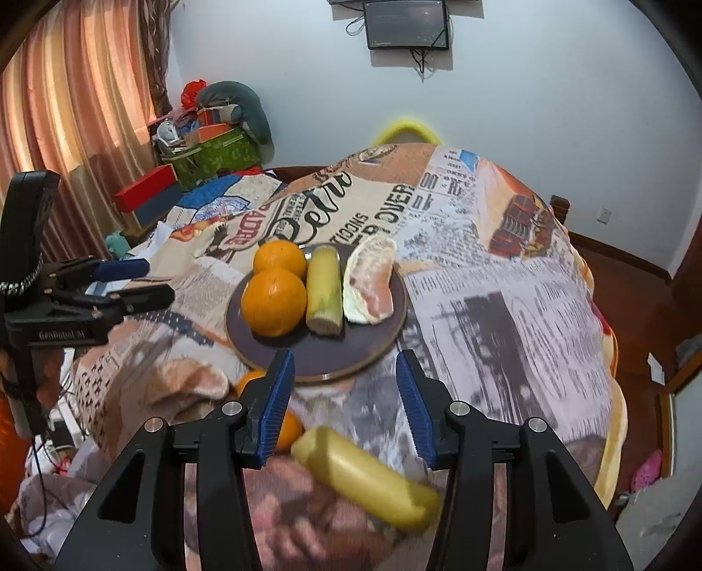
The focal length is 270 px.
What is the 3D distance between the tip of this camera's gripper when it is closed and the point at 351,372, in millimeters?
105

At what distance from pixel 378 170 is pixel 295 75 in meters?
1.225

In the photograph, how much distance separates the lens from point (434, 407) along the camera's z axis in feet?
0.257

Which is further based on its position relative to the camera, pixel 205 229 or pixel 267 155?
pixel 267 155

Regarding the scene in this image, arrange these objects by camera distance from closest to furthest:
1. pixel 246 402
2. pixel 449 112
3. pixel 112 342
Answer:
1. pixel 246 402
2. pixel 112 342
3. pixel 449 112

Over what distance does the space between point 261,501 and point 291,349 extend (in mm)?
146

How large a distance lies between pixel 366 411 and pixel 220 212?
36.49 inches

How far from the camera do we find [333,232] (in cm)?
40.5

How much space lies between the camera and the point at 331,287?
0.268m

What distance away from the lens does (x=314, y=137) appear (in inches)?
57.12

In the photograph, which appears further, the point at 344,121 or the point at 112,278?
the point at 344,121

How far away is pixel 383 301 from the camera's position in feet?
0.880

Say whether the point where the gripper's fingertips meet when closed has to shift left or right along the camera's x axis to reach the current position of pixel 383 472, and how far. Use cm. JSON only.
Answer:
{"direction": "right", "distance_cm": 2.5}

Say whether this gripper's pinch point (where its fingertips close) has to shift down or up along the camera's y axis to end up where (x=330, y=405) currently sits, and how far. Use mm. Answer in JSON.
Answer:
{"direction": "down", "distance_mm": 56}

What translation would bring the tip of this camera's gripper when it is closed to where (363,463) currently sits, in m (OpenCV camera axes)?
(0.012, 0.075, 0.021)

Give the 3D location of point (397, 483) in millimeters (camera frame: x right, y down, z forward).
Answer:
(34, 122, 138)

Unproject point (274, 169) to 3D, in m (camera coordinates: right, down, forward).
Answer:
(-0.282, -0.502, 1.021)

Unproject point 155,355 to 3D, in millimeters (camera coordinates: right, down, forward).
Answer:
(-214, 74, 250)

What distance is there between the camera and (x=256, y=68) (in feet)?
3.903

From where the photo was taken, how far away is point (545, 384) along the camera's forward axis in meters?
0.203

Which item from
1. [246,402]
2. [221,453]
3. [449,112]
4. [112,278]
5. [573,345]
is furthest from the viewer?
[449,112]

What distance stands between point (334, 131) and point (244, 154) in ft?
1.937

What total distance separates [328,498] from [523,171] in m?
1.575

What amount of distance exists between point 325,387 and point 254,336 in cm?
9.6

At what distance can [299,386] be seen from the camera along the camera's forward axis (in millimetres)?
223

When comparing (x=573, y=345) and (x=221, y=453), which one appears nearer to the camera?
(x=221, y=453)

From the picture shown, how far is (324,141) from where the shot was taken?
144.7 centimetres
